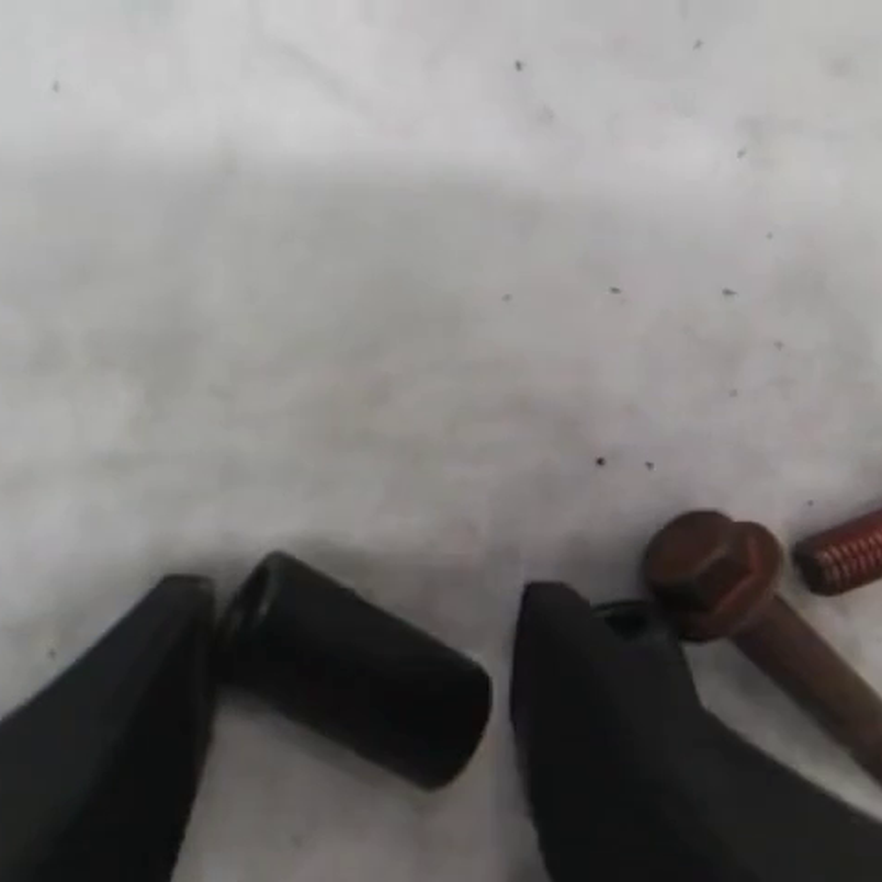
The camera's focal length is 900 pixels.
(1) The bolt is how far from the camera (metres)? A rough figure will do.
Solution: 0.12 meters.
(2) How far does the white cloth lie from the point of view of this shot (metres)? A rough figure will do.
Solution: 0.12 meters.
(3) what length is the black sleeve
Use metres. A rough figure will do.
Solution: 0.04 meters.
